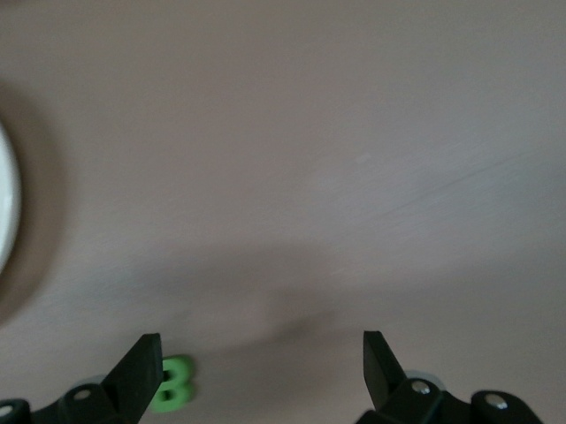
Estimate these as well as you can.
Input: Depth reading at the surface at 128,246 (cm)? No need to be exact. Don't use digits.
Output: twenty-three centimetres
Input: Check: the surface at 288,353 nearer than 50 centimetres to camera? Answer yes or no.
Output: yes
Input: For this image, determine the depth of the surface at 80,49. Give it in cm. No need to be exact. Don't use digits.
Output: twenty-four centimetres
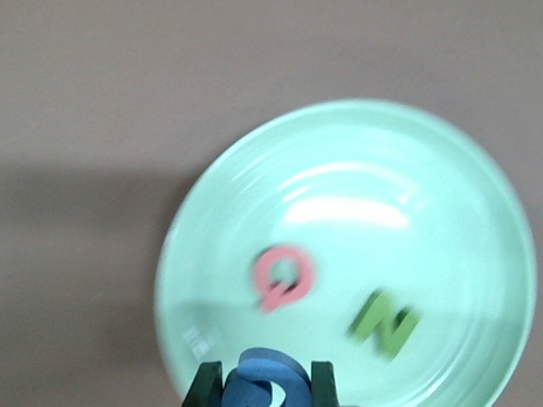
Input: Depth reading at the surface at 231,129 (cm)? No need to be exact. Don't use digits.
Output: twenty-four centimetres
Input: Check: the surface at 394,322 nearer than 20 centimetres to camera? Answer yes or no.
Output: no
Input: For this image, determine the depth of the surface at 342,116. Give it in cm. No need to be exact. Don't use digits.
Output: twenty-three centimetres
